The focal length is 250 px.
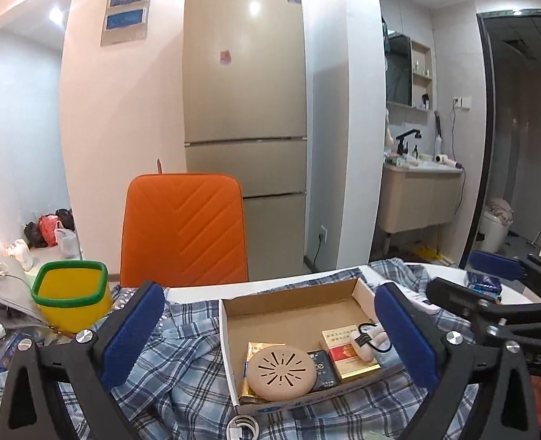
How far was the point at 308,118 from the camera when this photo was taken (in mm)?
1510

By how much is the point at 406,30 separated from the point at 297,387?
7.611ft

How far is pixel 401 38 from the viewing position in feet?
4.36

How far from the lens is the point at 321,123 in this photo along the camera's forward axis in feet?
4.58

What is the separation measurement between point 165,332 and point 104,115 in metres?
1.44

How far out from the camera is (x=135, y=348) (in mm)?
77

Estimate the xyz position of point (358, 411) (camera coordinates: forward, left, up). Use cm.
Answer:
(21.9, -10.5, -22.8)

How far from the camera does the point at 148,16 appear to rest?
100.3 centimetres

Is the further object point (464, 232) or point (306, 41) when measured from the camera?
point (464, 232)

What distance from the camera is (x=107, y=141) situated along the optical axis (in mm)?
1244

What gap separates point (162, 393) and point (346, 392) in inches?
8.59

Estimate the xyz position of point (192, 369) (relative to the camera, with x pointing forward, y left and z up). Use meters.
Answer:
(0.285, 0.105, -0.203)

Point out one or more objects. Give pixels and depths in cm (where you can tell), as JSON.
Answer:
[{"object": "white cable", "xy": [242, 436]}, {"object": "yellow bin", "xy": [71, 297]}, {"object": "blue plaid shirt", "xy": [183, 350], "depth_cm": 29.7}, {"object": "black hair tie", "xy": [368, 343]}, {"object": "open cardboard box", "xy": [297, 305], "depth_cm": 39.9}, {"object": "orange chair", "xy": [183, 228], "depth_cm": 61.9}]

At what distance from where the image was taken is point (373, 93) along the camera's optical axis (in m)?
1.09

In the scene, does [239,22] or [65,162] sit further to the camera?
[65,162]

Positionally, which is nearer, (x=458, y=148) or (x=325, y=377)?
(x=325, y=377)

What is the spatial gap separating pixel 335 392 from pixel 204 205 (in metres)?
0.50

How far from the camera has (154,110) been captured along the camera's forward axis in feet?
4.13
